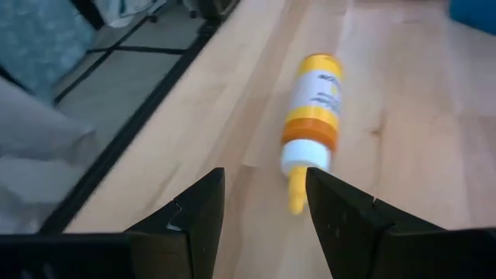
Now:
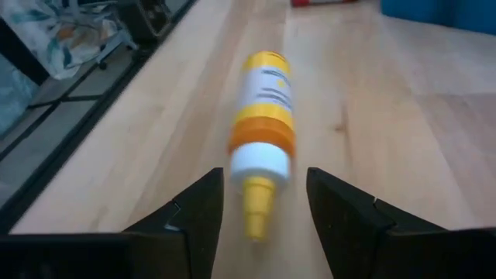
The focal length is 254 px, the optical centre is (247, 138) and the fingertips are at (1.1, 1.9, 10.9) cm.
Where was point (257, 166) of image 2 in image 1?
[302, 159]
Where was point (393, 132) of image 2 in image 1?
[424, 144]
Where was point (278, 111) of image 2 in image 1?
[326, 114]
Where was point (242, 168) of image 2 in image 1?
[290, 159]
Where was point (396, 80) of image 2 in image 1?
[441, 94]
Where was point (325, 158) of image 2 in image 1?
[358, 157]
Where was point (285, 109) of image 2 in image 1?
[333, 113]
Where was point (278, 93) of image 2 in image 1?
[329, 97]
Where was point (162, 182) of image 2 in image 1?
[221, 155]
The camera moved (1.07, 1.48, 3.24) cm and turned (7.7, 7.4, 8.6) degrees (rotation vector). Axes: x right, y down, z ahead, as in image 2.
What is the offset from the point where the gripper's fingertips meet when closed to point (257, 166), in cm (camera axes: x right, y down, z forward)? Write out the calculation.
Same point in image 1: (302, 159)
Lens distortion: small
Without the rotation = (302, 159) rotated by (-7.7, -7.4, -8.6) degrees = (274, 187)
Parallax in y = 187 - 166 = 21 px
Pixels from centre = 187 - 138 = 49 px
Depth = (focal length * move down - pixels from centre * move ahead) / parallax = (254 * 1.48 - 49 * 3.24) / 21 = (375.92 - 158.76) / 21 = 217.16 / 21 = 10.3 cm
Right of the camera = (x - centre x) * depth / focal length = (257 - 247) * 10.3 / 254 = 0.4 cm
Down from the camera = (y - centre y) * depth / focal length = (166 - 138) * 10.3 / 254 = 1.1 cm
From the fingertips = (right, down, depth) - fingertips = (0.4, 1.1, 10.3) - (1.1, 1.9, 10.9) = (-0.7, -0.8, -0.6) cm
Is that point where the fingertips would close? yes
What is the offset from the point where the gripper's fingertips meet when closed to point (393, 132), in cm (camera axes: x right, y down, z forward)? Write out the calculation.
Same point in image 1: (424, 144)
Lens distortion: small
Without the rotation = (424, 144) rotated by (-7.7, -7.4, -8.6) degrees = (381, 154)
Parallax in y = 154 - 132 = 22 px
Pixels from centre = 154 - 138 = 16 px
Depth = (focal length * move down - pixels from centre * move ahead) / parallax = (254 * 1.48 - 16 * 3.24) / 22 = (375.92 - 51.84) / 22 = 324.08 / 22 = 14.7 cm
Right of the camera = (x - centre x) * depth / focal length = (393 - 247) * 14.7 / 254 = 8.4 cm
Down from the camera = (y - centre y) * depth / focal length = (132 - 138) * 14.7 / 254 = -0.3 cm
From the fingertips = (right, down, depth) - fingertips = (8.4, -0.3, 14.7) - (1.1, 1.9, 10.9) = (7.3, -2.2, 3.8) cm
Is that point where the fingertips would close? no
